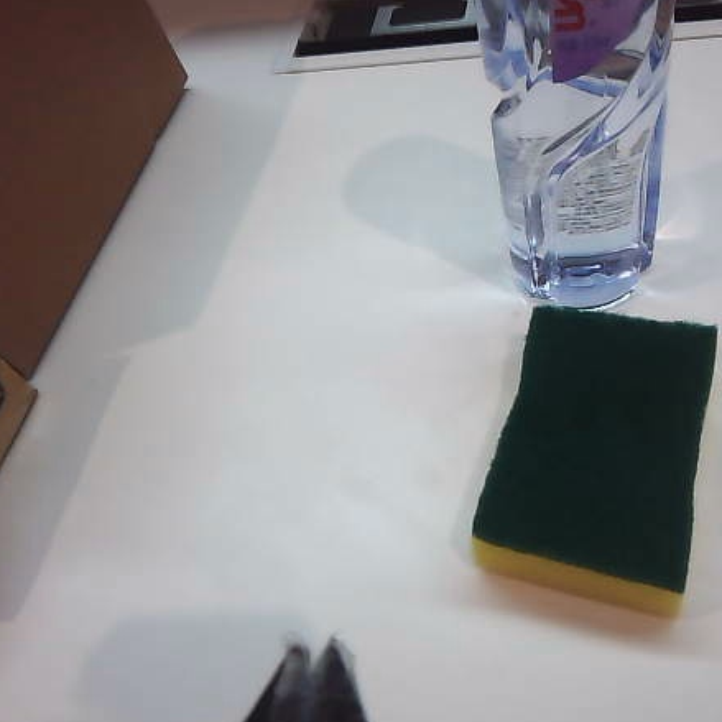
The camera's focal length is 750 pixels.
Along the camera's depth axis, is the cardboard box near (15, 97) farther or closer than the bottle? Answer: farther
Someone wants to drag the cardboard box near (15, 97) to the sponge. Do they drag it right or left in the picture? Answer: right
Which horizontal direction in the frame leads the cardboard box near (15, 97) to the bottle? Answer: right
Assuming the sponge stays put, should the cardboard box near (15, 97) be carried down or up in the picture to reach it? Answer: down
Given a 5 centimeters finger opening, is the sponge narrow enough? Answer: no
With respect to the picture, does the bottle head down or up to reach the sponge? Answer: down
